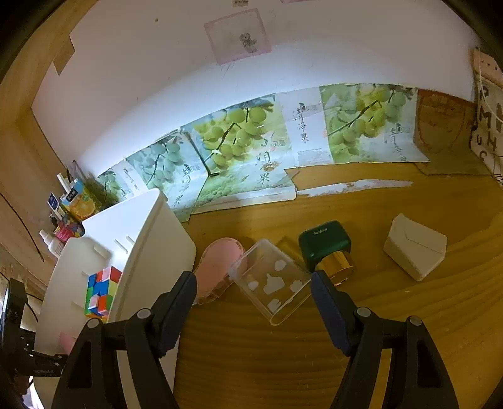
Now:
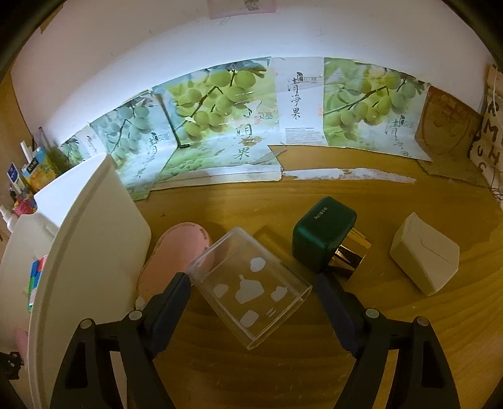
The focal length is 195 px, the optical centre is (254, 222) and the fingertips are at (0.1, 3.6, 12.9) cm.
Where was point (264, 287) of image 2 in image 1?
[285, 281]
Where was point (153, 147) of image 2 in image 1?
[187, 177]
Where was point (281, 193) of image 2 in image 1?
[296, 209]
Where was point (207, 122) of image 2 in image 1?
[231, 153]
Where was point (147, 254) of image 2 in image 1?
[194, 263]
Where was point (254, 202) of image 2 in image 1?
[275, 218]
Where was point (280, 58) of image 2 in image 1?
[283, 92]
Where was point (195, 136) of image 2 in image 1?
[222, 165]
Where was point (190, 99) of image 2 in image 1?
[214, 135]
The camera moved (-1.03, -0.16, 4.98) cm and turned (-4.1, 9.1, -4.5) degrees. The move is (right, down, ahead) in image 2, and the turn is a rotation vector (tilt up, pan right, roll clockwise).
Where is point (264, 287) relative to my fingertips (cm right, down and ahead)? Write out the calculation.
Same point in image 1: (285, 281)
Lens distortion: small
Corrected for the turn = (285, 281) rotated by (4.1, -9.1, 4.5) degrees = (249, 266)
Disparity in y = 266 − 287 = -21 px
Pixels from centre = 266 − 222 = 44 px
Depth = (focal length × move down − pixels from centre × move ahead) ÷ disparity = (195 × (-0.16) − 44 × 4.98) ÷ (-21) = (-31.2 − 219.12) ÷ (-21) = -250.32 ÷ (-21) = 11.9 cm
Right of the camera ≈ 0.7 cm
Down from the camera ≈ 4.1 cm
Offset = (right, down, depth) − fingertips = (0.7, 4.1, 11.9) − (0.1, 3.6, 12.9) = (0.6, 0.5, -1.0) cm
Between the fingers? yes
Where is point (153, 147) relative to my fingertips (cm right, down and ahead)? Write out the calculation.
Same point in image 1: (187, 177)
Lens distortion: too large to triangulate
Estimated depth ≈ 26.9 cm
Right of the camera ≈ -16.5 cm
Down from the camera ≈ -12.2 cm
Offset = (right, down, depth) − fingertips = (-16.5, -12.2, 26.9) − (0.1, 3.6, 12.9) = (-16.6, -15.8, 14.0) cm
Between the fingers? no
